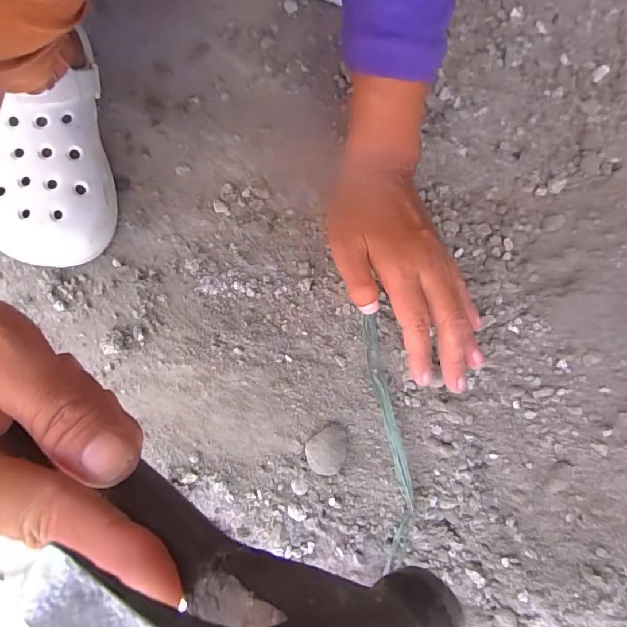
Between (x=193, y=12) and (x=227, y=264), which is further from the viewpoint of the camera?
(x=193, y=12)

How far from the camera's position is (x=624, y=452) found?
301 millimetres

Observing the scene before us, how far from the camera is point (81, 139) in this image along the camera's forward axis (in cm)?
34.9

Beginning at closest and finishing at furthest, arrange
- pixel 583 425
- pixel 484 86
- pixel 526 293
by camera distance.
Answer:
pixel 583 425 → pixel 526 293 → pixel 484 86

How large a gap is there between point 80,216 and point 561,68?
1.507 feet

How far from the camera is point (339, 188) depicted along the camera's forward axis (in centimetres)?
30.7

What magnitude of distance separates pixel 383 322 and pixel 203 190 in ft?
0.623

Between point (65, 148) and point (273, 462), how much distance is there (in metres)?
0.284

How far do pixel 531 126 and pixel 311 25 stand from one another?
238 millimetres

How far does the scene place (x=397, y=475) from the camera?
330 millimetres

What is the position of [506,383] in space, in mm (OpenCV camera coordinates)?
(144, 52, 339)

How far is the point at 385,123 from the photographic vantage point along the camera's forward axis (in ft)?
0.990

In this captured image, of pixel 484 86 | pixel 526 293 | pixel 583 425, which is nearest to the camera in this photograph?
pixel 583 425

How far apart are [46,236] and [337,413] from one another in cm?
25.6

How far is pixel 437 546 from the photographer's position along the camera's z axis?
0.331 m

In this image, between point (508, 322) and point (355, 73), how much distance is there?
0.212 m

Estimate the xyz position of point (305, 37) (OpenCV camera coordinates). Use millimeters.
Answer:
(-8, -273, 448)

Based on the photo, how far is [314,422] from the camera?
0.349m

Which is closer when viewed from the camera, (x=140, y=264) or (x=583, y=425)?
(x=583, y=425)

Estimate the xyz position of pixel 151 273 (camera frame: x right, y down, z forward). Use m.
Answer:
(-0.133, -0.033, 0.372)

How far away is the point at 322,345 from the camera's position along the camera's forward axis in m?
0.363

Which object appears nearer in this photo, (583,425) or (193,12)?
(583,425)

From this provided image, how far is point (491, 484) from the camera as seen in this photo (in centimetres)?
33.2
